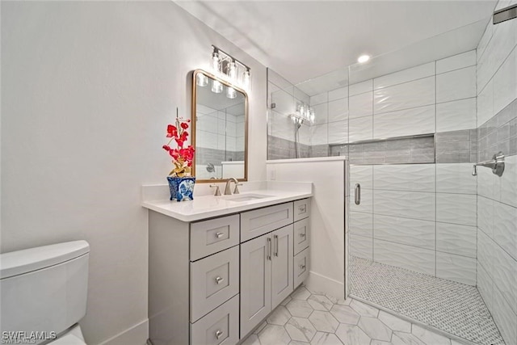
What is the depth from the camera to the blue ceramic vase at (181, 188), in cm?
131.6
